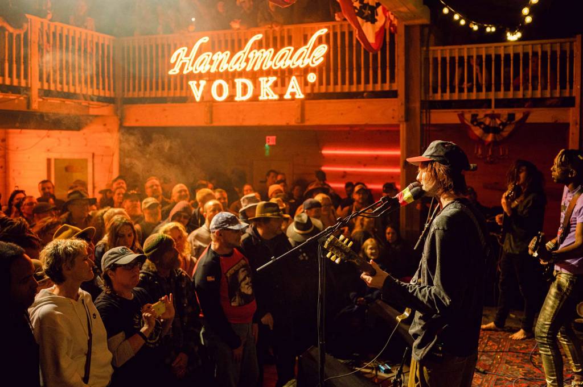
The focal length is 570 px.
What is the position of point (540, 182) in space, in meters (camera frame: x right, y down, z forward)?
(3.33, -0.14, 7.67)

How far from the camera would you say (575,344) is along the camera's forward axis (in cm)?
491

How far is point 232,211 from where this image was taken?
10.3 metres

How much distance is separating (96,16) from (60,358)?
12.8 metres

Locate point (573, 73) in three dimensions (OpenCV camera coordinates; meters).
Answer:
(4.93, -2.11, 10.02)

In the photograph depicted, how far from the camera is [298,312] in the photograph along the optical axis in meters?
6.09

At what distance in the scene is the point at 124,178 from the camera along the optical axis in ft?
44.2

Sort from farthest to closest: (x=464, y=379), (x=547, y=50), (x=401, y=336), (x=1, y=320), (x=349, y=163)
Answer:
(x=349, y=163), (x=547, y=50), (x=401, y=336), (x=464, y=379), (x=1, y=320)

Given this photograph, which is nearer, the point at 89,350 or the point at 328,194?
the point at 89,350

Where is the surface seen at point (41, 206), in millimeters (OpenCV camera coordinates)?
(-3204, 168, 7355)

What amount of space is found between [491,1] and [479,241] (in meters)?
3.89

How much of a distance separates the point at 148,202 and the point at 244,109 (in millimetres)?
5085

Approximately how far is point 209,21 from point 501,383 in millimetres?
10332

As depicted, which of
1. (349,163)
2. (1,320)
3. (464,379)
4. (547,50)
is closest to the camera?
(1,320)

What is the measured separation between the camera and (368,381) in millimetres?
4484

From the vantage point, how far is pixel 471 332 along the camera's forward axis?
3104 millimetres

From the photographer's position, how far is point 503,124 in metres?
10.3

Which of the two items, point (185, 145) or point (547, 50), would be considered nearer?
point (547, 50)

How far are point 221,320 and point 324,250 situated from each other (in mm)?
1691

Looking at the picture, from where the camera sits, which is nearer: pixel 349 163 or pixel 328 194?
pixel 328 194

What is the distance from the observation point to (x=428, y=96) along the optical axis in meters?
10.9

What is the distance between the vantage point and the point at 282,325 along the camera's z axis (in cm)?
589

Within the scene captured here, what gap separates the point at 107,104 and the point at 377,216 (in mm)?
10891
